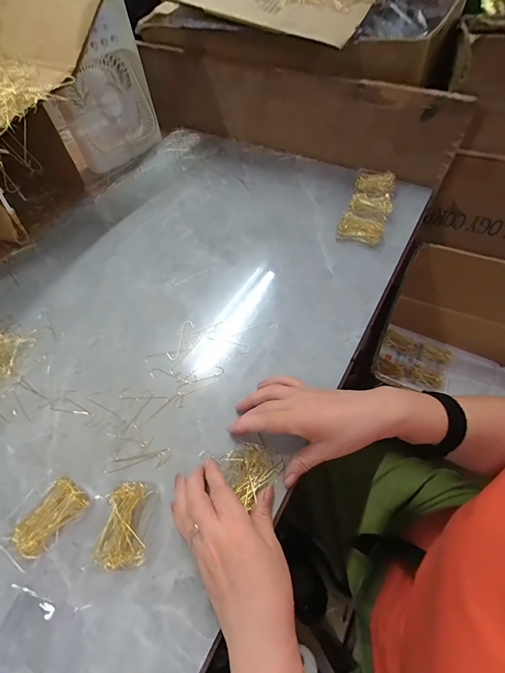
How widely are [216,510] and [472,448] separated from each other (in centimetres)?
27.7

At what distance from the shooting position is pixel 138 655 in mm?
266

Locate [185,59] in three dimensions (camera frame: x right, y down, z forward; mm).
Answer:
(-146, -602, 686)

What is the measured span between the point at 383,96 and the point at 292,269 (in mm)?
360

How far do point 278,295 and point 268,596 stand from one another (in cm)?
34.7

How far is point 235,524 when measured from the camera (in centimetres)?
26.5

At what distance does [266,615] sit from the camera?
0.230m

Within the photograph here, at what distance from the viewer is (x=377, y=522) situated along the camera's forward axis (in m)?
0.465

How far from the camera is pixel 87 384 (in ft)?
1.334

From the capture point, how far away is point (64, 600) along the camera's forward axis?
28.7 cm

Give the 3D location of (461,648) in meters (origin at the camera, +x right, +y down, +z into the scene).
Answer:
(0.139, 0.208, 0.211)

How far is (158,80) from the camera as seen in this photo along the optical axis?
2.484 feet

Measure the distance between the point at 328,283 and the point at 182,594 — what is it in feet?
1.351

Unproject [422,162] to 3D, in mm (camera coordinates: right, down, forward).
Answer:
(327, -336, 609)

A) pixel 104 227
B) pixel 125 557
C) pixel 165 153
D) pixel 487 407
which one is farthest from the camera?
pixel 165 153

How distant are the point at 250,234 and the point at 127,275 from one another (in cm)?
22.3

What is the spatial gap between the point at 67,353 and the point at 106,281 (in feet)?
0.441

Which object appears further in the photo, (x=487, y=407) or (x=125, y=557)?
(x=487, y=407)

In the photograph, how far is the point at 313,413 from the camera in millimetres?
313

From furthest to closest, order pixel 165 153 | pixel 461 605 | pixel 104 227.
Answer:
pixel 165 153 → pixel 104 227 → pixel 461 605

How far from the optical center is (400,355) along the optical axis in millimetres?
803

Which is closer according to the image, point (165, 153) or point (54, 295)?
point (54, 295)

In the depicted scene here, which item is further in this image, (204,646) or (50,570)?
(50,570)
